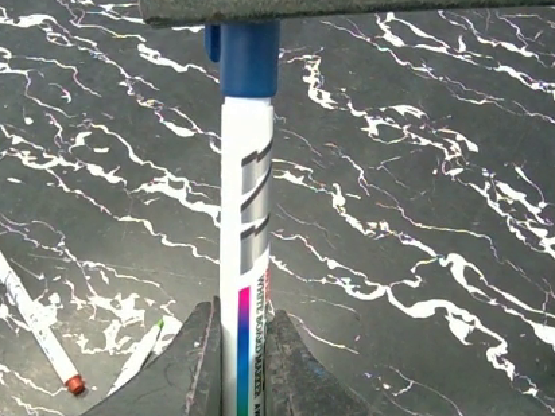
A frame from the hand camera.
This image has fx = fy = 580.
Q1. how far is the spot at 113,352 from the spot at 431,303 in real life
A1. 0.218 m

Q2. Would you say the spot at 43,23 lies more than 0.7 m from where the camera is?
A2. No

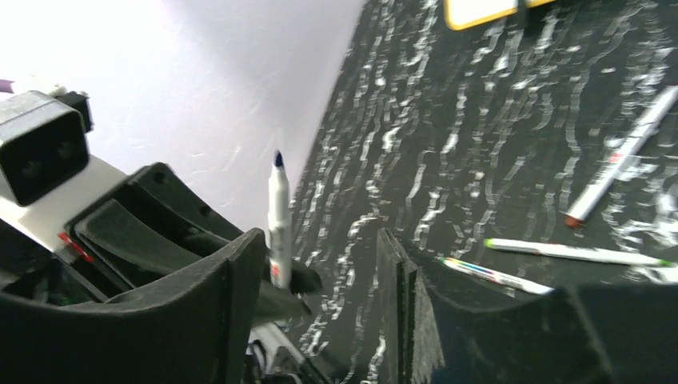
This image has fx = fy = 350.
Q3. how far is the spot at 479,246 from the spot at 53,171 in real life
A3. 0.347 m

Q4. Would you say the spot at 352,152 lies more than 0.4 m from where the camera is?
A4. Yes

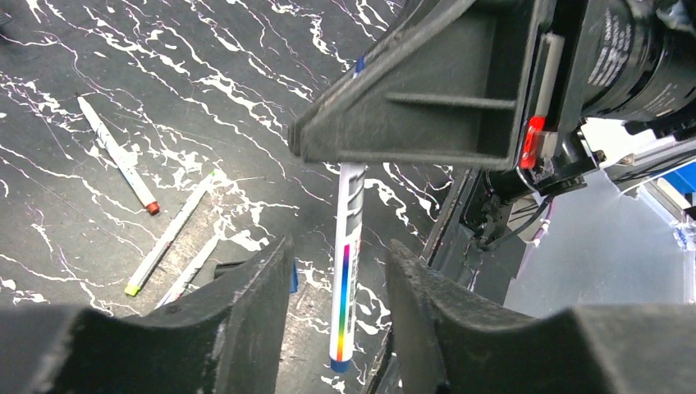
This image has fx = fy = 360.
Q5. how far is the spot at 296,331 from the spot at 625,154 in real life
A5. 0.399 m

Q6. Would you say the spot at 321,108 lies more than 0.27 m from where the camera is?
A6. No

